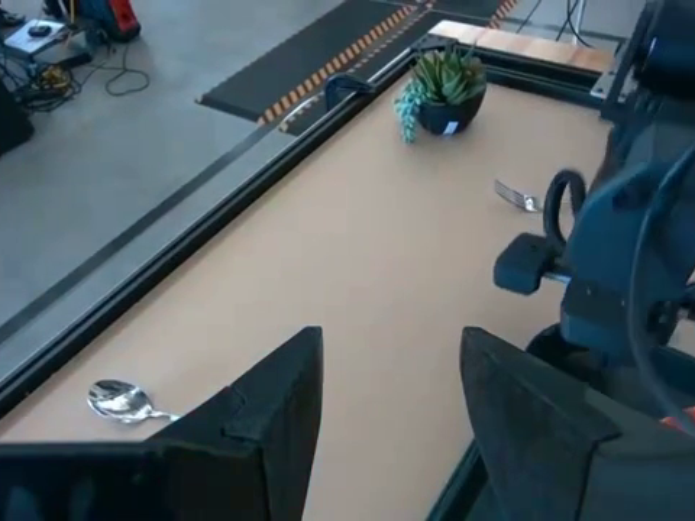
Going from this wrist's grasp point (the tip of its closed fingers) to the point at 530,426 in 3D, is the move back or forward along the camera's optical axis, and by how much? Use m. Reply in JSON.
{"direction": "back", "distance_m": 0.037}

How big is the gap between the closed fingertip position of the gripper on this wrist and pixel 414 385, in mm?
336

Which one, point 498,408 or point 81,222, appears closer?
point 498,408

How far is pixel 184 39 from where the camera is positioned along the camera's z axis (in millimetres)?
3222

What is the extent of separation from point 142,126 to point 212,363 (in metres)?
2.41

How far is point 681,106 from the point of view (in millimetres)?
235

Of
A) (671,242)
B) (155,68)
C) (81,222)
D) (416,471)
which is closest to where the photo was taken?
(671,242)

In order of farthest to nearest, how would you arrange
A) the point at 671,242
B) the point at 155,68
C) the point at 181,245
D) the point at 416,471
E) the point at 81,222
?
the point at 155,68, the point at 81,222, the point at 181,245, the point at 416,471, the point at 671,242

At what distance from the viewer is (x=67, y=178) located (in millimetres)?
2234

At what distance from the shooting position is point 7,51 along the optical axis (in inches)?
109.98

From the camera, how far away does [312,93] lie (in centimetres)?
247.4

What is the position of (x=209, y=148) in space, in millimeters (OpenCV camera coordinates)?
(-689, -558, 2342)

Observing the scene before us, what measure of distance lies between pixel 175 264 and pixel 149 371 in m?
0.14

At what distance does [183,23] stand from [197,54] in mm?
544

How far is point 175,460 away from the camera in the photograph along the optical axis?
35mm

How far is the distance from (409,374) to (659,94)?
0.957 feet

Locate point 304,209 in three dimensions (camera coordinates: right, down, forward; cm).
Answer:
(-5.4, -6.5, 59.6)

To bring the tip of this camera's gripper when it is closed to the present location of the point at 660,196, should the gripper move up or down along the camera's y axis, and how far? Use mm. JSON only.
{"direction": "up", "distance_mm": 50}

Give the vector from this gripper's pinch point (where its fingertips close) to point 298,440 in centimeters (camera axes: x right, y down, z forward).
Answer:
(-1.9, 1.0, -3.2)

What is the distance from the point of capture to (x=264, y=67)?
2700 mm

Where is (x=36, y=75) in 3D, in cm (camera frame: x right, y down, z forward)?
(-185.6, -110.3, 279.7)

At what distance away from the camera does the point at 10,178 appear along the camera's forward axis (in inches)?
89.12

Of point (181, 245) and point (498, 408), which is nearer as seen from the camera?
point (498, 408)

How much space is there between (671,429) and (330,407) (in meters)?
0.38

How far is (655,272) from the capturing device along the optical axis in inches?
9.15

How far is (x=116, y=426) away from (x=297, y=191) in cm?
34.4

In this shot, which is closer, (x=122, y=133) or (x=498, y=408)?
(x=498, y=408)
